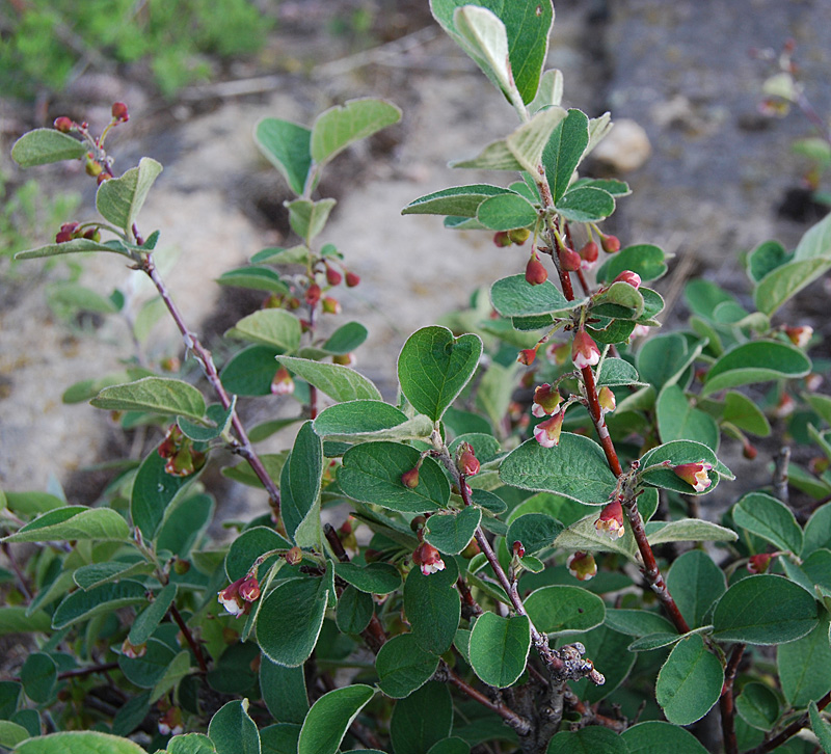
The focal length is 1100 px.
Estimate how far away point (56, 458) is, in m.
0.594
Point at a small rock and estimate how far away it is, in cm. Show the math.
Position in the image: (624, 146)
Edges: (599, 161), (645, 132)
Apparent size = sqrt((645 - 599)^2 + (161 - 132)^2) = 54 px
True size ≈ 3.7 cm
Depth = focal length * true size / apparent size = 1100 * 3.7 / 54 = 75.4 cm
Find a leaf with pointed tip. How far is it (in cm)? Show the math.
Position in the image: (349, 126)
Edges: (311, 145), (394, 105)
Apparent size = sqrt((394 - 311)^2 + (145 - 105)^2) = 92 px
True size ≈ 2.8 cm
Depth = focal length * true size / apparent size = 1100 * 2.8 / 92 = 33.5 cm
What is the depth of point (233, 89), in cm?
86.7
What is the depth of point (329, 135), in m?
0.341
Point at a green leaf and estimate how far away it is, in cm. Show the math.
Position in the image: (561, 469)
Edges: (502, 462), (614, 476)
Apparent size = sqrt((614 - 502)^2 + (476 - 462)^2) = 113 px
True size ≈ 2.8 cm
Depth = focal length * true size / apparent size = 1100 * 2.8 / 113 = 27.3 cm
